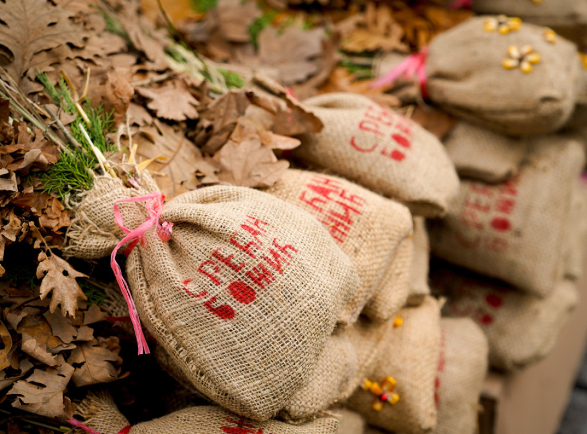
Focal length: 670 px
Q1. Looking at this photo, what's the depth of the dried oak leaf near (252, 157) (centimetres)? Don't use digits.
A1. Sixty-five centimetres

Q2. What would you say the width of the brown fallen leaf near (59, 283) is (centimetres)? Don't use digits.
A2. Four centimetres

Q3. will need to grip the burlap sack near (227, 287), how wide is it
Report lengths in centimetres. Don't use digits.
A3. Sixteen centimetres

